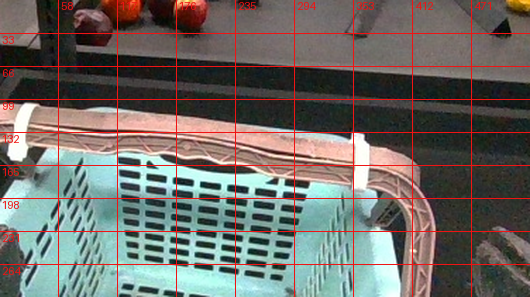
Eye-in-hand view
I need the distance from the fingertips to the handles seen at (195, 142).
About 0.215 meters
